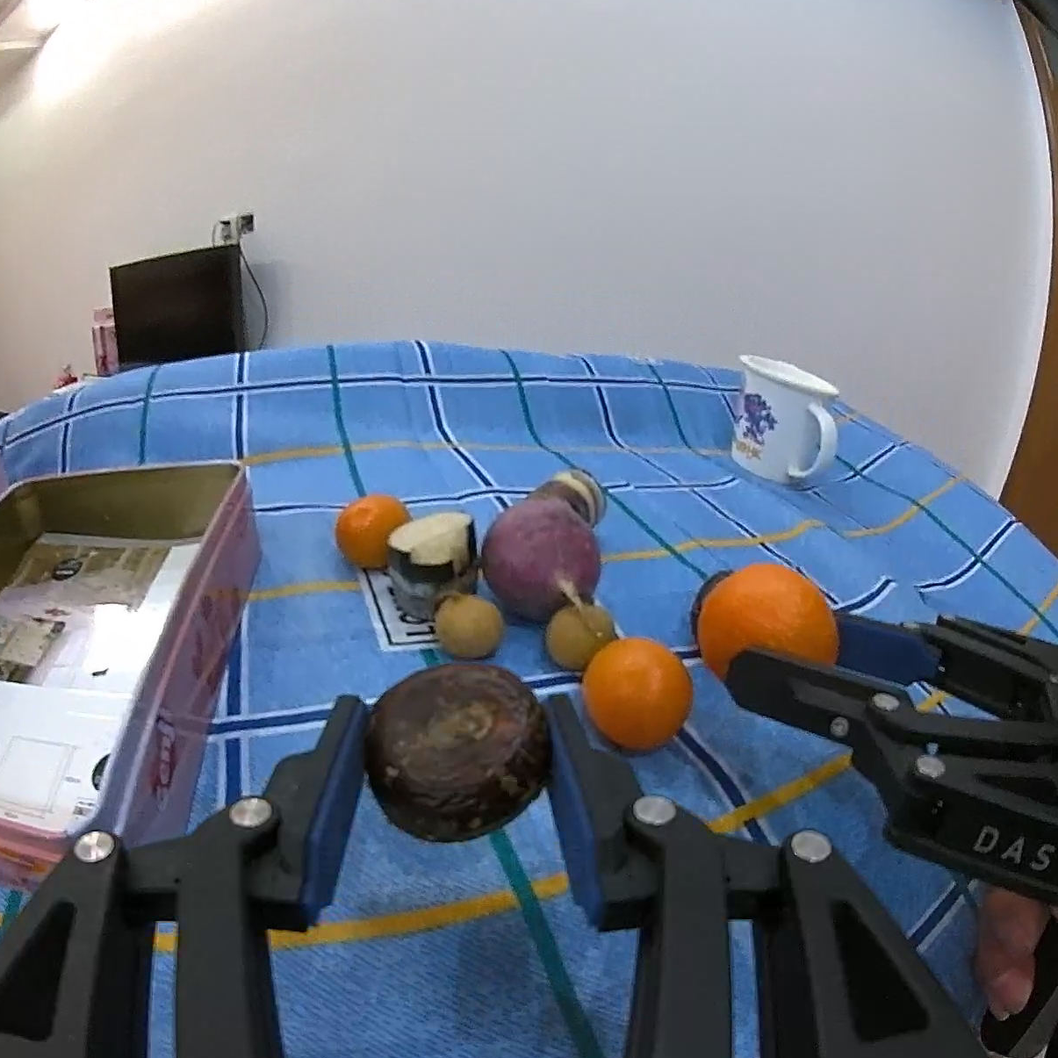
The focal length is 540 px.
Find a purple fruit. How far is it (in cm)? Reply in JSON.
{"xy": [538, 547], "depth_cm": 20.8}
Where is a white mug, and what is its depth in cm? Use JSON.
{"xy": [787, 435], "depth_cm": 38.3}
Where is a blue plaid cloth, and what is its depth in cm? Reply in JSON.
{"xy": [456, 982], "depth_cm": 10.5}
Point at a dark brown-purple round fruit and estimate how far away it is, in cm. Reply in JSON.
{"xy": [460, 737], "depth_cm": 10.2}
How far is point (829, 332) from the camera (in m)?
1.012
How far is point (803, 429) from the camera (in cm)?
37.4
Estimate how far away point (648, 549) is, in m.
0.288
